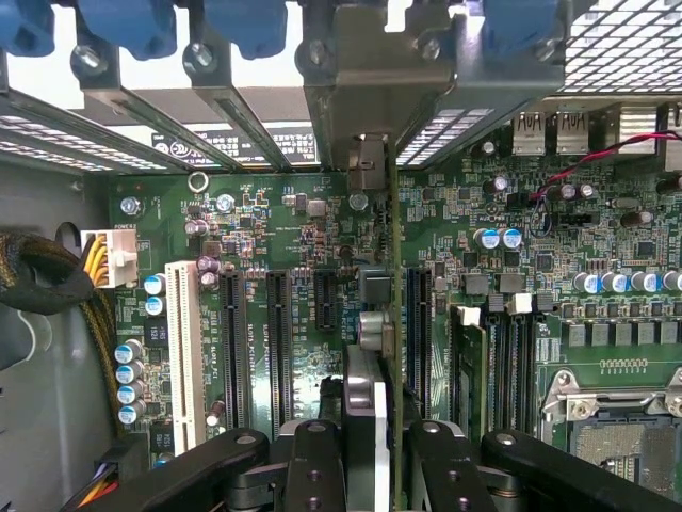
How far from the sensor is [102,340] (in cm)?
18.1

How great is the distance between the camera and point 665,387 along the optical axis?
19.2 cm

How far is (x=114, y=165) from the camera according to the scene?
158 mm

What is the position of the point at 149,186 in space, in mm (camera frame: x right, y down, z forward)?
(-83, -33, 183)

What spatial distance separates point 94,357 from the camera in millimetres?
182

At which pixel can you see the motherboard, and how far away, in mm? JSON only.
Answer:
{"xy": [320, 214], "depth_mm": 183}

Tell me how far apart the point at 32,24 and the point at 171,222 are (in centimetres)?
12.2

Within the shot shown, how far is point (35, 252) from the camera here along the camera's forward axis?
138mm

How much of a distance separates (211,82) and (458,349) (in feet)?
0.490

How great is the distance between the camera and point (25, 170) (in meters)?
0.144

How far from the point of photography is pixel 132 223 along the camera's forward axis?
18.4 centimetres

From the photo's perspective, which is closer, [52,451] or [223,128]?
[223,128]

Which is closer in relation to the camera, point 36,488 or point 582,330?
point 36,488

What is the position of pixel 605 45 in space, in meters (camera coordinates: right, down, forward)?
(0.068, -0.055, 0.106)

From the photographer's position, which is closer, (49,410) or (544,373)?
(49,410)

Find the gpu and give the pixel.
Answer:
(369, 330)

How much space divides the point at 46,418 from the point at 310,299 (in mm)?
110

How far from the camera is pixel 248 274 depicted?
18.6cm

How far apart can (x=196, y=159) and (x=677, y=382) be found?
23.1cm
